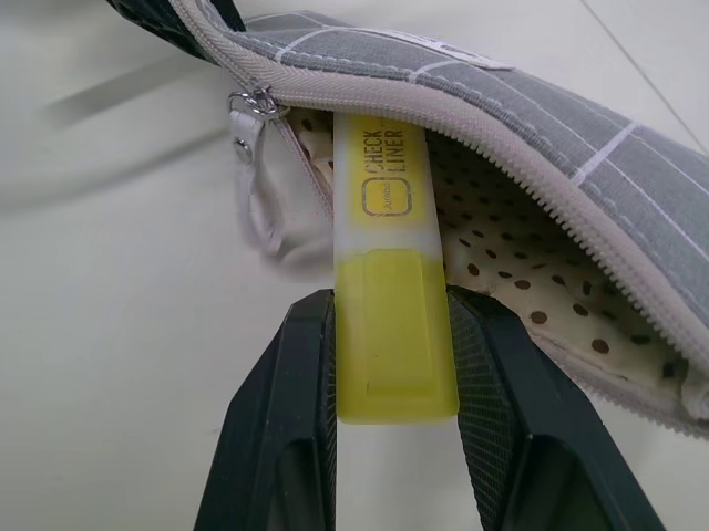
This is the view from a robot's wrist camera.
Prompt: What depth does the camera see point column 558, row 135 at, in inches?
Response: 3.1 in, roughly.

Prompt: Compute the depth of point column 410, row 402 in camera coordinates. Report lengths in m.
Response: It's 0.082 m away.

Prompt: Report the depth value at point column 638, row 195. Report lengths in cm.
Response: 7.8 cm.

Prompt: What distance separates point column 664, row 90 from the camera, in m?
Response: I'd estimate 0.262 m.

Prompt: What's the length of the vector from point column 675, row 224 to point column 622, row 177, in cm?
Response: Somewhere around 1.2 cm.

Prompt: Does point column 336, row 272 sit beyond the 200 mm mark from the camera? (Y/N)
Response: N

